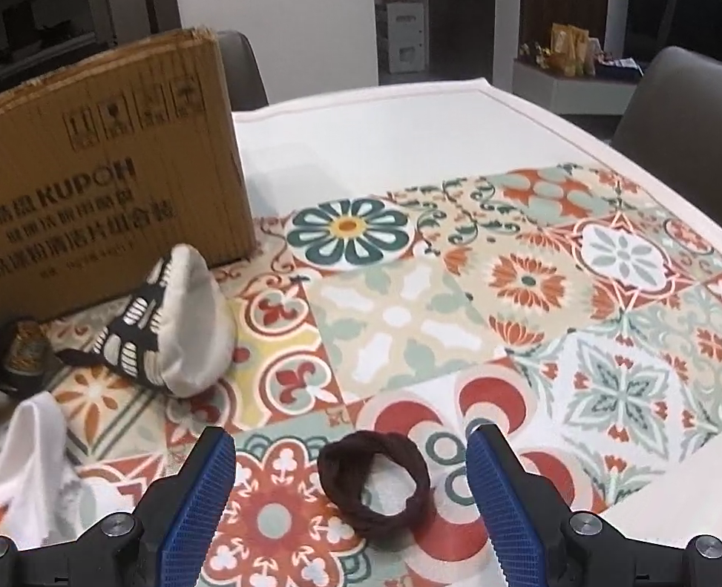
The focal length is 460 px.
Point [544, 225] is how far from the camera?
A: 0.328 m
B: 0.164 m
A: 0.328 m
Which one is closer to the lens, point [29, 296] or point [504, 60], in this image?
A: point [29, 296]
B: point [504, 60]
A: point [29, 296]
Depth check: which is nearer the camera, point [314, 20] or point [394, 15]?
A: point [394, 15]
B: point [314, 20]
B: point [314, 20]
